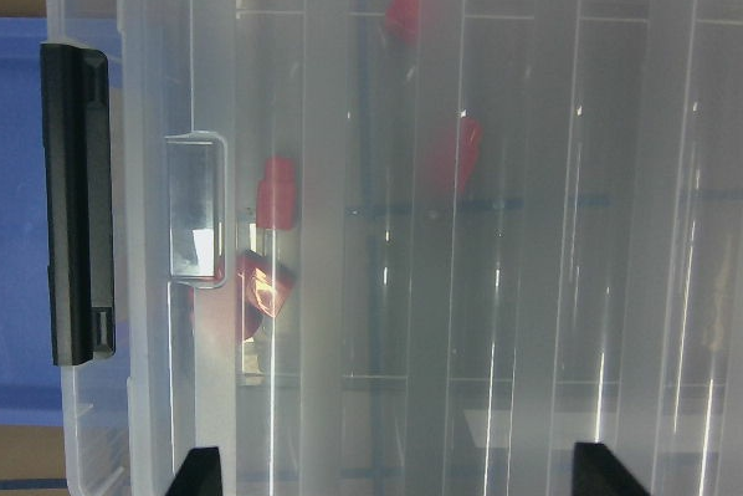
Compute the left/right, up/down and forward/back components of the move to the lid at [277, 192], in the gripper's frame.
Left by 50 millimeters, up by 71 millimeters and forward by 146 millimeters.
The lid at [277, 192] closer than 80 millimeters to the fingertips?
No.
